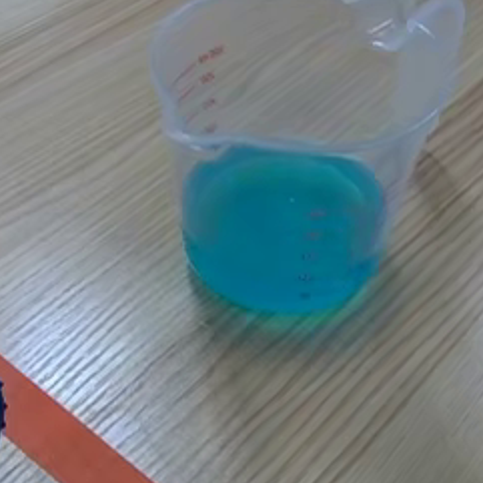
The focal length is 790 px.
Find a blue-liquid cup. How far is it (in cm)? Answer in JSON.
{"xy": [301, 99], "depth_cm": 30.6}
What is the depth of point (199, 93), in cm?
27.8
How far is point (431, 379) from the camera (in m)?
0.277
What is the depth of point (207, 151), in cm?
23.6
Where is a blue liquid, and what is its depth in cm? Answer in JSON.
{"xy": [283, 229], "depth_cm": 25.5}
